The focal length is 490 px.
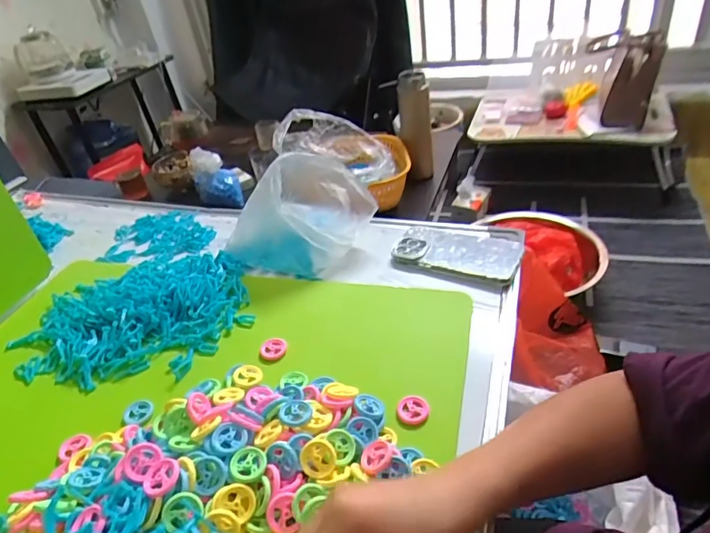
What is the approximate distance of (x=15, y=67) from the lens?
1.386m

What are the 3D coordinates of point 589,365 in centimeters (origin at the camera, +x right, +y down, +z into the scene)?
(43.2, 18.3, 89.4)

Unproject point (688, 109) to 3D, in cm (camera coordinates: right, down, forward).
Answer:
(98.3, -46.2, 142.8)

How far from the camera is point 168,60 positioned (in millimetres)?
1662

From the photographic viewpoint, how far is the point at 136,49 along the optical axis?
1.661 metres

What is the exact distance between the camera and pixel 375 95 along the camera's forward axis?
1.120m

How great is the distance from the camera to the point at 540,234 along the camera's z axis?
1.213 metres

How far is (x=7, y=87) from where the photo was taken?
54.48 inches

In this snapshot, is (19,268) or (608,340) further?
(608,340)

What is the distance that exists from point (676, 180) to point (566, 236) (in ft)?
1.730

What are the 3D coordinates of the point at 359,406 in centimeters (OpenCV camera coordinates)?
(0.4, 13.0, 44.9)

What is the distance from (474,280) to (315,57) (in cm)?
130.6

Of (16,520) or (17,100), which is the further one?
(17,100)

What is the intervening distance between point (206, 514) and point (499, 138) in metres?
1.382

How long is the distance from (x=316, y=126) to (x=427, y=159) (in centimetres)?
24.0

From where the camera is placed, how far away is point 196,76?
1911 mm

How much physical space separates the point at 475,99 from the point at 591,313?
2.952ft

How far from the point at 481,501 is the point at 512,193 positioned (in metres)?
1.329

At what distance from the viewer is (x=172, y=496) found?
0.371m

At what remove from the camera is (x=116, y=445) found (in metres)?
0.435

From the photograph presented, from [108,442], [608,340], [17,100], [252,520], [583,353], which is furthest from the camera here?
[17,100]

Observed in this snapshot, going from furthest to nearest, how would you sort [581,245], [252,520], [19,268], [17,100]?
[17,100], [581,245], [19,268], [252,520]

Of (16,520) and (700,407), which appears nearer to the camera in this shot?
(700,407)
